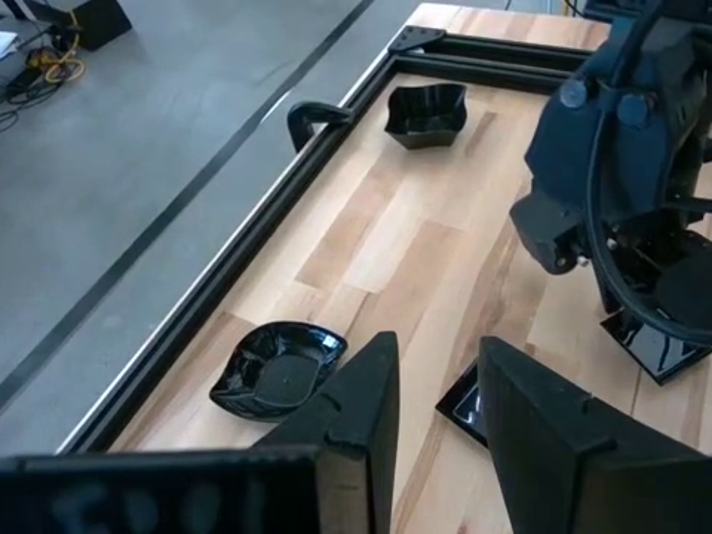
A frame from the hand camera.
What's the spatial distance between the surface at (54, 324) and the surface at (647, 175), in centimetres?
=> about 183.4 cm
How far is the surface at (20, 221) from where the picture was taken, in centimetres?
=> about 201.0 cm
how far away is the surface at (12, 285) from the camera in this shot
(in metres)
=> about 1.799 m
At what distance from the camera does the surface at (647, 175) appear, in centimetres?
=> about 20.0 cm
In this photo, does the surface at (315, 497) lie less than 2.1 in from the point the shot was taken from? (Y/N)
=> Y
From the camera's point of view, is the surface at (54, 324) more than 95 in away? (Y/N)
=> N
